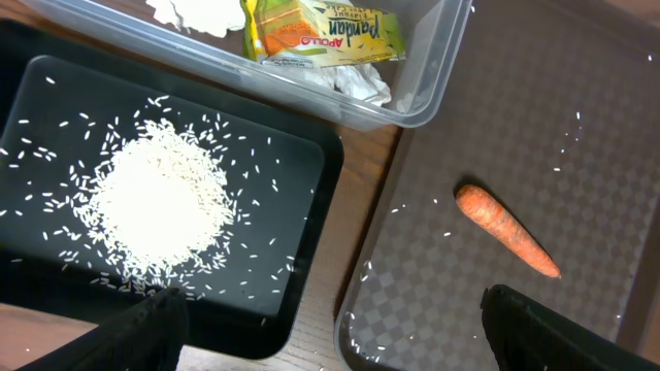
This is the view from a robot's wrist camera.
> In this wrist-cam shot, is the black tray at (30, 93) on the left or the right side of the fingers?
Left
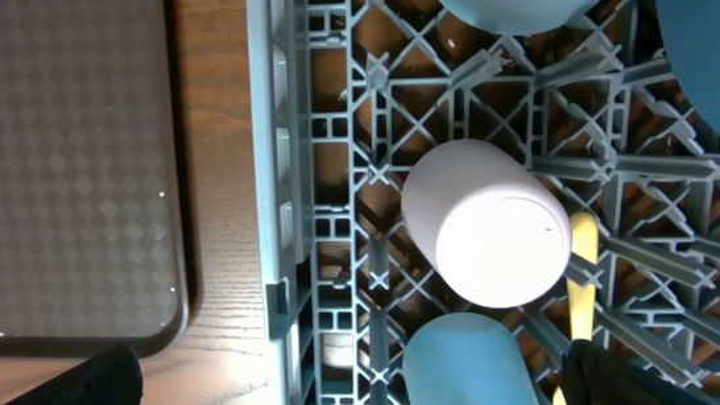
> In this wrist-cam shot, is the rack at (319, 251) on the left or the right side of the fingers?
Left
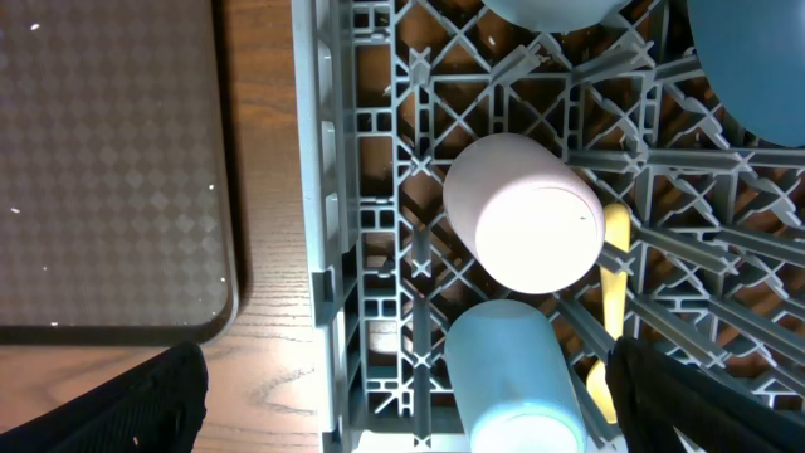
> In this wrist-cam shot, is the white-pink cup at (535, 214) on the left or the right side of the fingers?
Right
